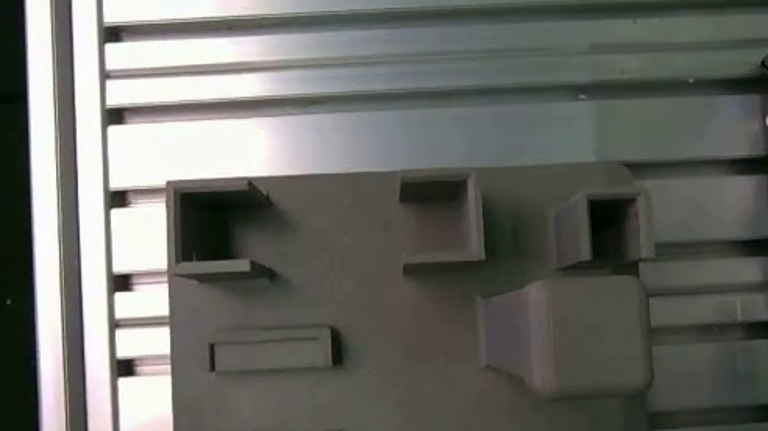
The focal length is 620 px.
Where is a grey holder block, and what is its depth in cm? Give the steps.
Location: (570, 334)
Edges: (562, 277), (567, 397)
Size in pixels = sqrt((567 - 562)^2 + (397 - 277)^2) = 120 px
Physical size ≈ 2.8 cm
Depth = focal length * physical size / size in pixels = 620 * 2.8 / 120 = 14.5 cm
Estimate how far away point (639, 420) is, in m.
0.285
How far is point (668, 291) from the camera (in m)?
0.293
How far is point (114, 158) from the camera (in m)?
0.291
